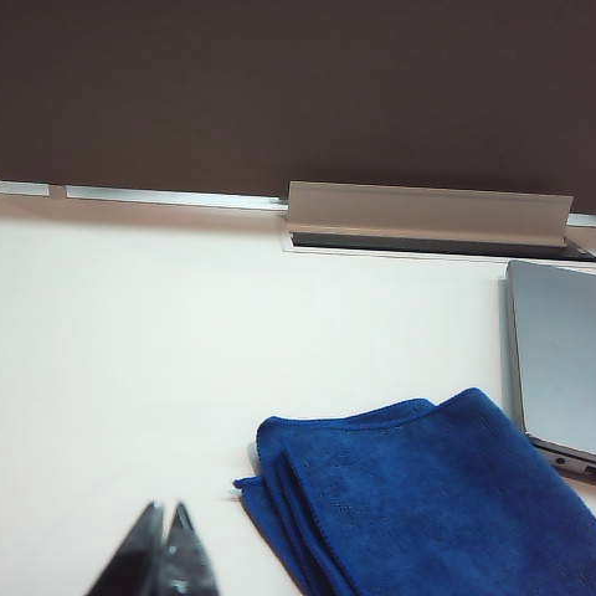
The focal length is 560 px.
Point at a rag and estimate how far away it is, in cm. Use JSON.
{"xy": [435, 497], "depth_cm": 30.6}
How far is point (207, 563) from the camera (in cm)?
27.5
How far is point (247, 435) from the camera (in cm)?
36.2
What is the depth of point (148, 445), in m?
0.349
